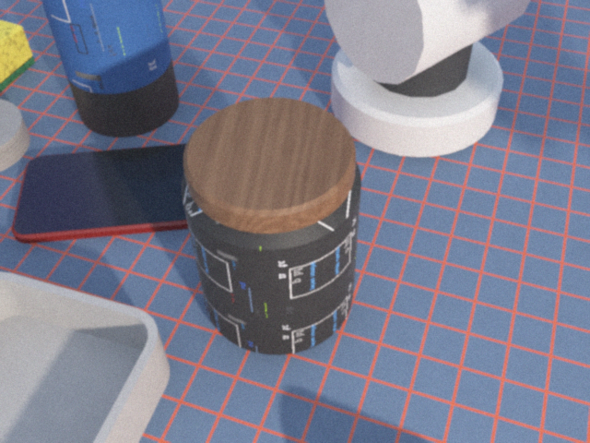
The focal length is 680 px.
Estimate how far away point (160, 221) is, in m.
0.432
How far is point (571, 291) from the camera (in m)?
0.400
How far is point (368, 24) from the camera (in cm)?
42.9
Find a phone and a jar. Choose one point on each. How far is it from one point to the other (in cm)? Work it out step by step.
Phone: pixel (100, 194), depth ≈ 44.9 cm
Jar: pixel (274, 221), depth ≈ 29.3 cm
Difference in the image plane ≈ 12.0 cm
Depth difference = 44.9 - 29.3 = 15.6 cm
Distance = √(difference in the image plane² + depth difference²) = √(12.0² + 15.6²) = 19.7 cm
